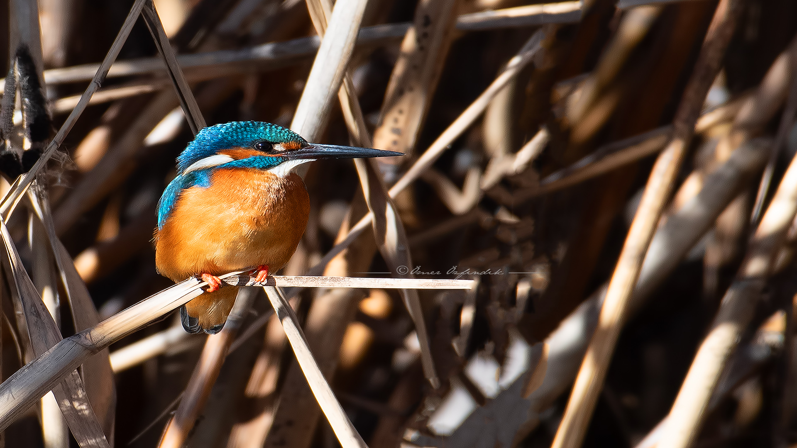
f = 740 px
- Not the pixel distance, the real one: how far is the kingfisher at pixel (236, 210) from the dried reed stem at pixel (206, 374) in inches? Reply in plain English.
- approx 3.2 in
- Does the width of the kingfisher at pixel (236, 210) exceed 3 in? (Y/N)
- N.
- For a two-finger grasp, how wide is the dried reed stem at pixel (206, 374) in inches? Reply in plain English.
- I'd estimate 0.4 in.
